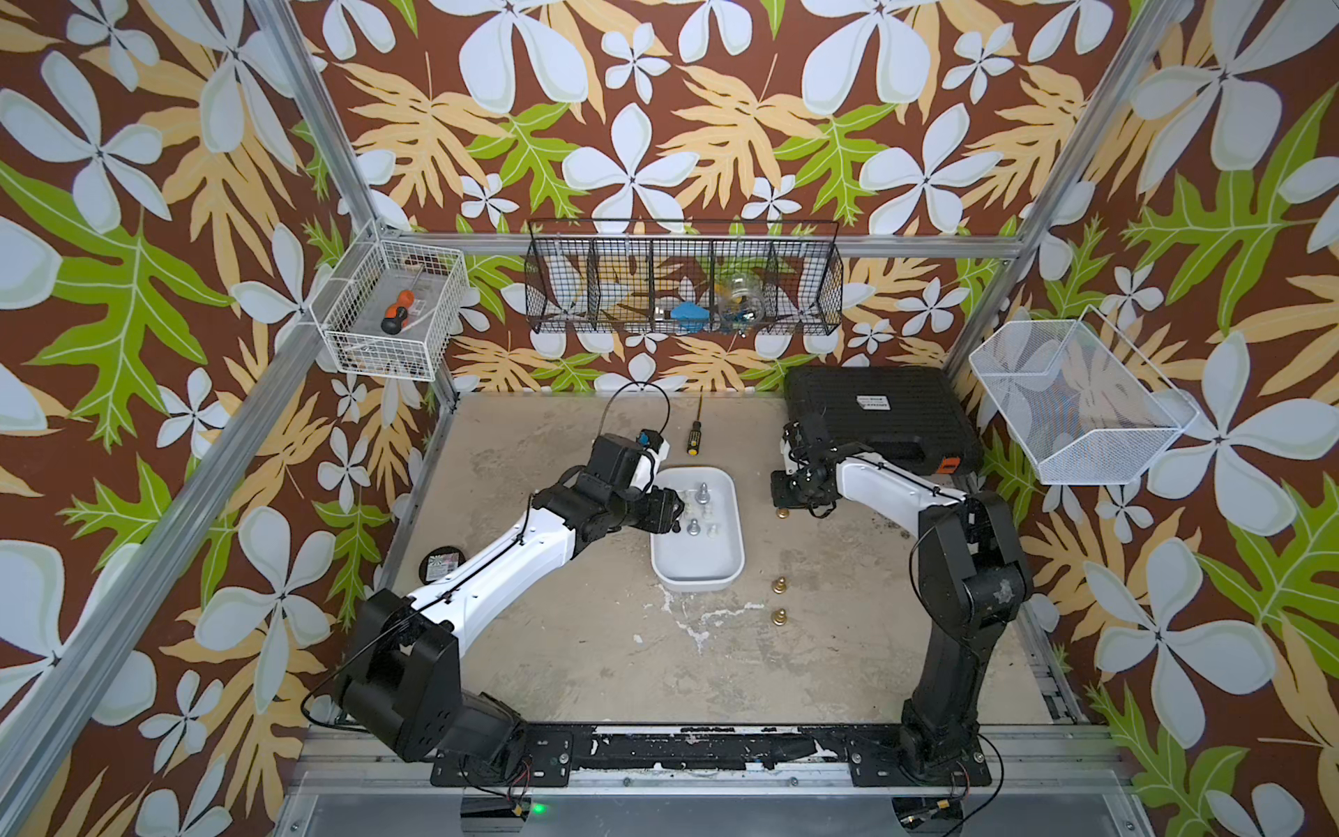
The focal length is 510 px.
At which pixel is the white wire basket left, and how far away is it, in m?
(388, 310), 0.817 m
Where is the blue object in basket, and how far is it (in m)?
(690, 316), 0.975 m
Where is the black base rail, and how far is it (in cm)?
(870, 755), 75.6 cm
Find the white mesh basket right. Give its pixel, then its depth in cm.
(1082, 408), 83.0 cm
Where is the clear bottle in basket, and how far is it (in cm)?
(741, 291), 93.2 cm
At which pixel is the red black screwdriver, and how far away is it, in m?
(395, 314), 0.807 m
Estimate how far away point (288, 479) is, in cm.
73.8
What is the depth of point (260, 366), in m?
0.68
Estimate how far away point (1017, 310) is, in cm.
100.3
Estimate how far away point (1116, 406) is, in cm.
77.1
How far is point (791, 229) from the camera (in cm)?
94.6
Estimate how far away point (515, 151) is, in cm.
84.0
